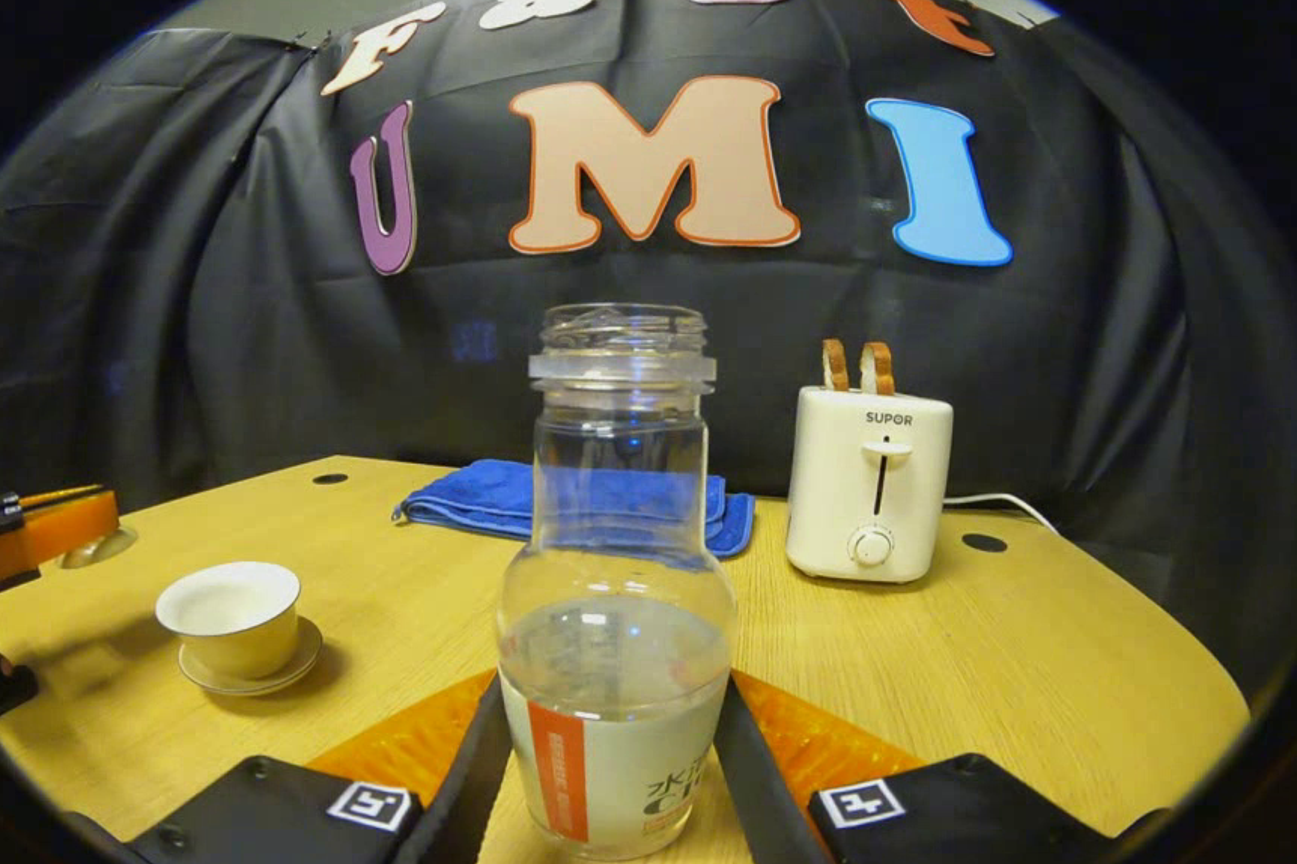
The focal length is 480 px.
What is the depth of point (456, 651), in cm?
25.7
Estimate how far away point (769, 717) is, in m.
0.107
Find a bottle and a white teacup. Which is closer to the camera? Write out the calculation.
Bottle: pixel (620, 604), depth ~ 9.5 cm
White teacup: pixel (226, 608), depth ~ 18.9 cm
Compare the depths: 9.5 < 18.9
Closer to the camera: bottle
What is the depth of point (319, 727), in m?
0.173
